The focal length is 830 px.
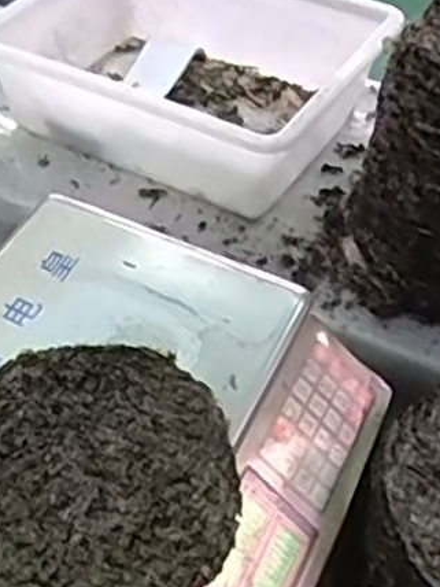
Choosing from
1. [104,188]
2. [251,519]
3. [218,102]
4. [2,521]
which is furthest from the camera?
[218,102]

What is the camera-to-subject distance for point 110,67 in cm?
99.1

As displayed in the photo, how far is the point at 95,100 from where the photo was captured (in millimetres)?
775

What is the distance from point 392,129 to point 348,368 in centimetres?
18.3

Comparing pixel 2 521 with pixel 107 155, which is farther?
pixel 107 155

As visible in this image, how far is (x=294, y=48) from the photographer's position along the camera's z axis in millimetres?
954

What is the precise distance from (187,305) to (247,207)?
0.216 meters

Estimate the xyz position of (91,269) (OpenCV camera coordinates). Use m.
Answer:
(-0.097, -0.018, 0.622)

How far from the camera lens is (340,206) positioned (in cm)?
83.5

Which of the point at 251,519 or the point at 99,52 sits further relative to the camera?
the point at 99,52

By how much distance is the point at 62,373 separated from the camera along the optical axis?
54.2 centimetres

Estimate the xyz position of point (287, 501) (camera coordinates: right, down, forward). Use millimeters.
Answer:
(45, 140, 570)

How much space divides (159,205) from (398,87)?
0.272 meters

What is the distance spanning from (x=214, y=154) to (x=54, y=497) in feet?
1.193

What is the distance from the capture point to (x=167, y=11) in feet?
3.340

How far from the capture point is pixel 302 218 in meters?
0.807

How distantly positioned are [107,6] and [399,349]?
1.842 ft

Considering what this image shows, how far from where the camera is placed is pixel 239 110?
3.011 ft

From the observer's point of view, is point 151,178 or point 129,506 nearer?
point 129,506

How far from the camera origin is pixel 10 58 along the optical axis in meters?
0.809

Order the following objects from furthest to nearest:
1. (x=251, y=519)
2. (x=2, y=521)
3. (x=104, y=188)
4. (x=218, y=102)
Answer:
(x=218, y=102) → (x=104, y=188) → (x=251, y=519) → (x=2, y=521)

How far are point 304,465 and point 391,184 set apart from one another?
23.3cm

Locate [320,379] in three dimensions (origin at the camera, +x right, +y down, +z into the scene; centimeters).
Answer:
(7.3, 6.3, 61.8)
